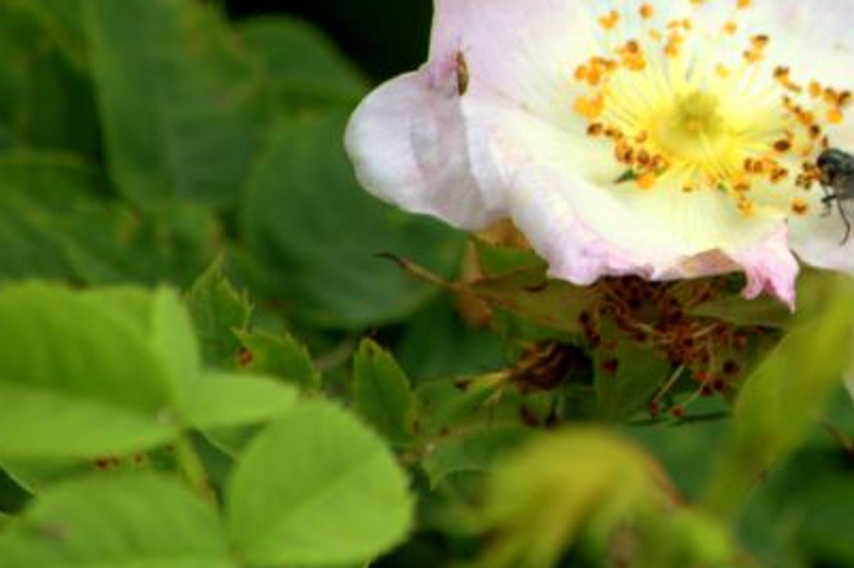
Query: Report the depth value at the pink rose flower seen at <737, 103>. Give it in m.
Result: 0.218 m.
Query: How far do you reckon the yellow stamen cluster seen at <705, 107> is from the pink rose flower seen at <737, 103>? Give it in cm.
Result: 0.4 cm
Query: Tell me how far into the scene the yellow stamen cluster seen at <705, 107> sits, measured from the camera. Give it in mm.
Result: The camera is 215 mm from the yellow stamen cluster seen at <705, 107>.
